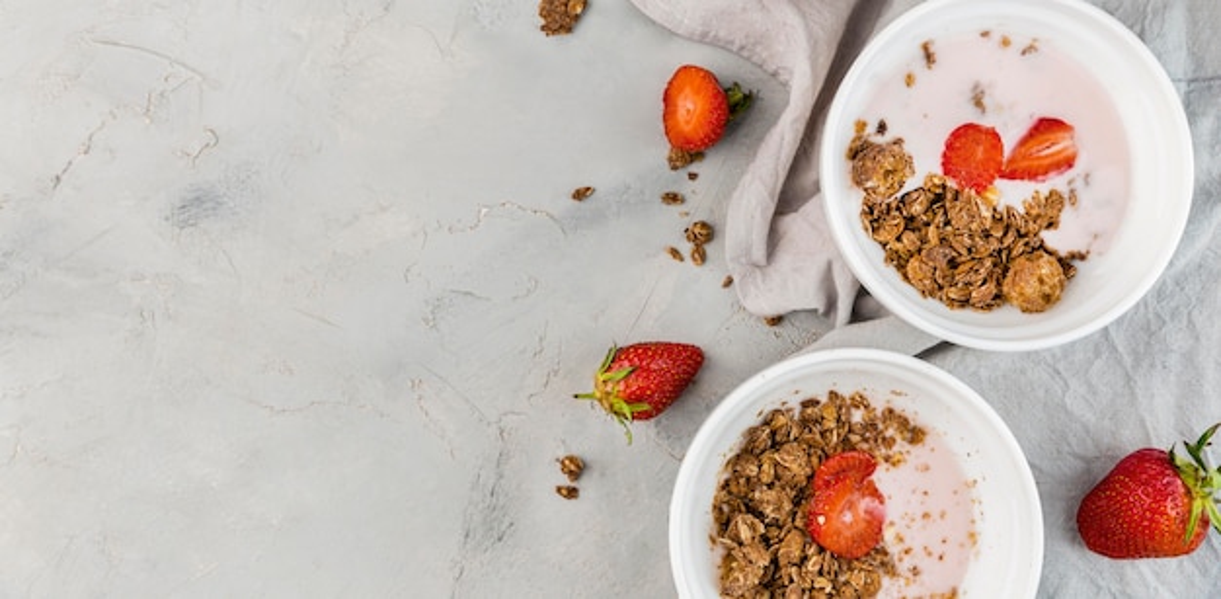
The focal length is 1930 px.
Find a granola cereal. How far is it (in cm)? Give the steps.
Location: (960, 235)
Endpoints: (853, 178), (1063, 287)
Span in pixels = √((1063 − 853)² + (287 − 178)²) = 237 px
Real span ≈ 8.0 cm
Distance from the camera = focal length × real span / span in pixels = 1930 × 8.0 / 237 = 65.1 cm
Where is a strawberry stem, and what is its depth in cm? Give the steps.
Location: (1200, 480)
Endpoints: (1190, 539), (1200, 436)
Span in pixels = √((1200 − 1190)² + (539 − 436)²) = 103 px
Real span ≈ 3.5 cm
Distance from the camera = focal length × real span / span in pixels = 1930 × 3.5 / 103 = 65.6 cm
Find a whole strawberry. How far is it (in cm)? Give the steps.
Location: (644, 379)
Endpoints: (580, 399), (703, 352)
Span in pixels = √((703 − 580)² + (399 − 352)²) = 132 px
Real span ≈ 4.6 cm
Distance from the camera = focal length × real span / span in pixels = 1930 × 4.6 / 132 = 67.3 cm
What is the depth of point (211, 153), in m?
0.70
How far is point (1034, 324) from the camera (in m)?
0.65
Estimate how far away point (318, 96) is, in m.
0.70
